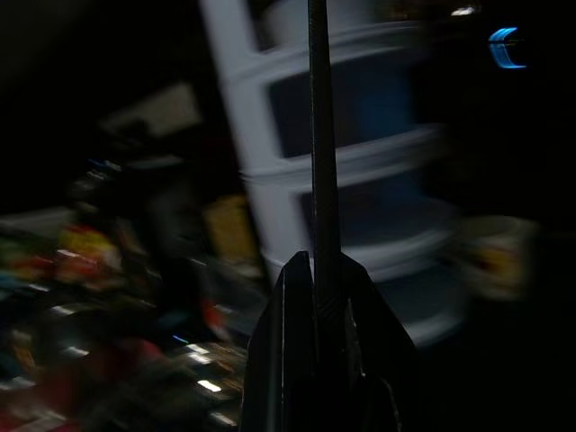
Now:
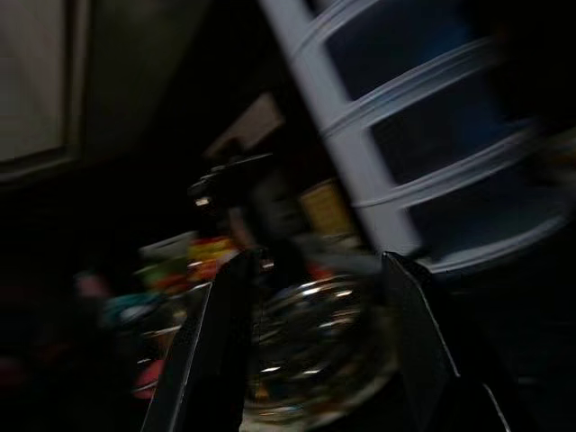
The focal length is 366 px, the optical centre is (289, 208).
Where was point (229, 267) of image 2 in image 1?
on the gripper
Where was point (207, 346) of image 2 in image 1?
on the gripper
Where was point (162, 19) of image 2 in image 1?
out of view
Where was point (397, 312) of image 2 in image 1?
on the gripper
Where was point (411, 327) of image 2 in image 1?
on the gripper
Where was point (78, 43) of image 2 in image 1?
out of view
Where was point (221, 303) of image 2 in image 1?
on the gripper
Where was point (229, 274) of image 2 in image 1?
on the gripper
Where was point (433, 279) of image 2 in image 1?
on the gripper
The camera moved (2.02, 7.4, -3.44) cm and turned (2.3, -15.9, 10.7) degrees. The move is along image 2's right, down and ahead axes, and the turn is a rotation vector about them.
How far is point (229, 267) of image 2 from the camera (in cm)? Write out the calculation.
Same point in image 1: it moves with the camera, so can't triangulate
Estimated depth ≈ 9.2 cm
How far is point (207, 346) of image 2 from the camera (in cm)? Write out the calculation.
Same point in image 1: it moves with the camera, so can't triangulate
Estimated depth ≈ 7.0 cm
